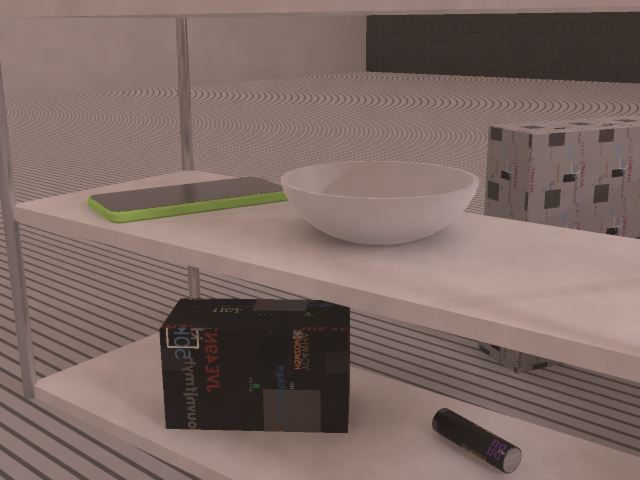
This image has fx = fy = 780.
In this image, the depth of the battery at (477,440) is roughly 0.510 meters.
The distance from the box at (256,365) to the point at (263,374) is 0.008 meters.
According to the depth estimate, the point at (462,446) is 0.522 meters from the camera.
